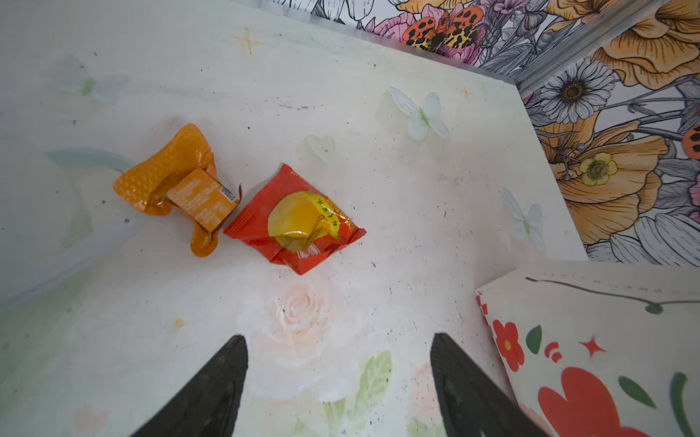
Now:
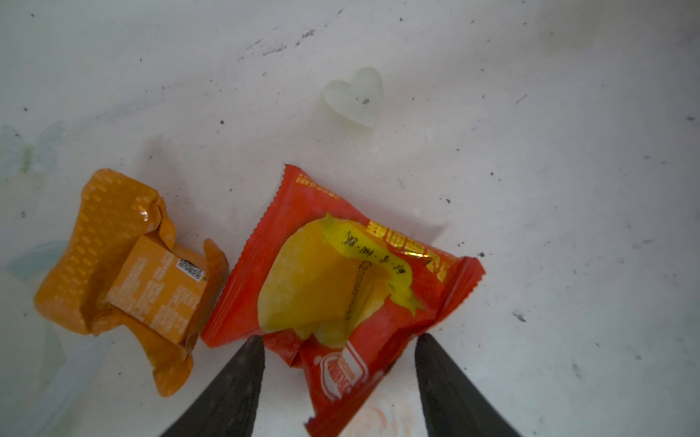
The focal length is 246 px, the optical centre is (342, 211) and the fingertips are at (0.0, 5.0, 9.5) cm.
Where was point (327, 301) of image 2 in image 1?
[303, 228]
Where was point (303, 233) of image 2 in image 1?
[296, 195]
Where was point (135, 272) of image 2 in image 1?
[190, 186]
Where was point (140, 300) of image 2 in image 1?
[191, 202]
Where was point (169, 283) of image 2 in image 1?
[212, 198]
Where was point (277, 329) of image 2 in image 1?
[276, 235]
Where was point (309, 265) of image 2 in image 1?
[298, 209]
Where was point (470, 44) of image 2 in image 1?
[373, 147]
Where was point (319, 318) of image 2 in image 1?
[297, 235]
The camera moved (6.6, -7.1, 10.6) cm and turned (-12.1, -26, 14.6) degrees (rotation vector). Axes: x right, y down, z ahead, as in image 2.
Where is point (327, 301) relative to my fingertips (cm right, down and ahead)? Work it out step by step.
Same point in image 1: (303, 228)
Lens distortion: small
Without the rotation = (303, 228) rotated by (12.1, 26, -14.6) degrees = (415, 170)
Shift in y = 170 - 301 = -131 px
Pixels from centre = 170 - 211 = -41 px
Depth = (focal length · move down - pixels from centre · move ahead) / shift = (246 · (-7.1) - (-41) · 10.6) / (-131) = (-1746.6 - (-434.6)) / (-131) = -1312 / (-131) = 10.0 cm
Right of the camera ≈ -0.6 cm
Down from the camera ≈ 3.5 cm
From the fingertips = (right, down, depth) - fingertips = (-0.6, 3.5, 10.0) - (0.0, 5.0, 9.5) = (-0.6, -1.5, 0.5) cm
Between the fingers? maybe
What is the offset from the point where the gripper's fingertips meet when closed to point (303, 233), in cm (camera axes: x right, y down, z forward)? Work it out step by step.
Same point in image 1: (296, 195)
Lens distortion: small
Without the rotation = (296, 195) rotated by (12.1, 26, -14.6) degrees = (400, 138)
Shift in x = 400 - 303 = 97 px
Pixels from centre = 400 - 342 = 58 px
Depth = (focal length · move right - pixels from centre · move ahead) / shift = (246 · 6.6 - 58 · 10.6) / 97 = (1623.6 - 614.8) / 97 = 1008.8 / 97 = 10.4 cm
Right of the camera = (x - centre x) · depth / focal length = (303 - 342) · 10.4 / 246 = -1.6 cm
Down from the camera = (y - centre y) · depth / focal length = (233 - 211) · 10.4 / 246 = 0.9 cm
From the fingertips = (right, down, depth) - fingertips = (-1.6, 0.9, 10.4) - (0.0, 5.0, 9.5) = (-1.6, -4.1, 0.9) cm
Between the fingers? no
